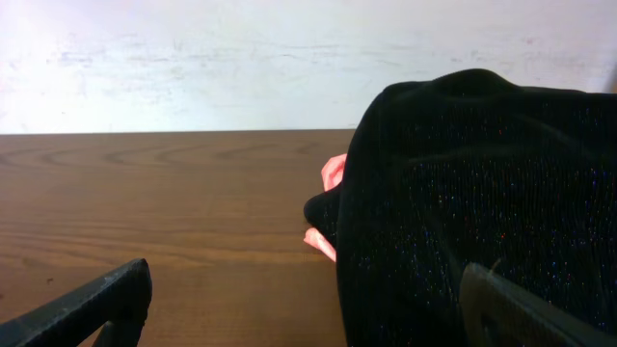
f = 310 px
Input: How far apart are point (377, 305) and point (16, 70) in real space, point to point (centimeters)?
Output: 72.8
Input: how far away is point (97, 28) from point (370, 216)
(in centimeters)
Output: 56.5
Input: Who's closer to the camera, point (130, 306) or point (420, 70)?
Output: point (130, 306)
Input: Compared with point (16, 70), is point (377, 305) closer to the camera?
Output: yes
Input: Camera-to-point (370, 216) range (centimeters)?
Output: 26.4
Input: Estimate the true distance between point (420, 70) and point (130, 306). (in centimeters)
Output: 59.0
